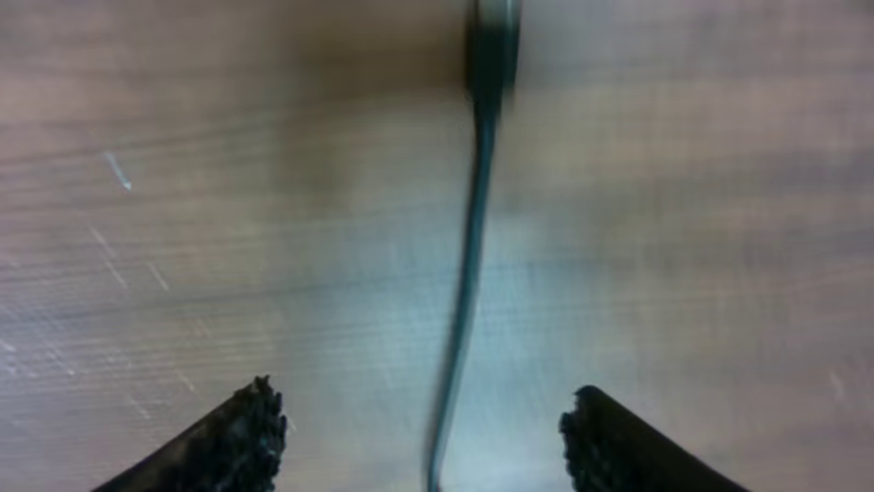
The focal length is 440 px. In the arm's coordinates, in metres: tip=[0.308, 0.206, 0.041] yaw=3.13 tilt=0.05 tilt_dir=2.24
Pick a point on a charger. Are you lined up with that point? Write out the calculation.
Charger: at (470, 234)
Spot straight below the gripper: (428, 288)
Offset right in the picture ≈ 0.012 m
Offset up in the picture ≈ 0.018 m
Picture right, in the arm's axes = (cos(yaw), sin(yaw)) = (cos(3.13), sin(3.13)) = (-1.000, 0.012)
Picture up, in the arm's axes = (-sin(yaw), cos(yaw)) = (-0.012, -1.000)
Move = offset right × picture right + offset up × picture up = 0.012 × (-1.000, 0.012) + 0.018 × (-0.012, -1.000) = (-0.012, -0.018) m
Goal = tip + move = (0.308, 0.206) + (-0.012, -0.018) = (0.296, 0.188) m
Length of the move = √((-0.012)² + (-0.018)²) = 0.022 m
Lined up (within 0.02 m)? 0.022 ≥ 0.02, so no
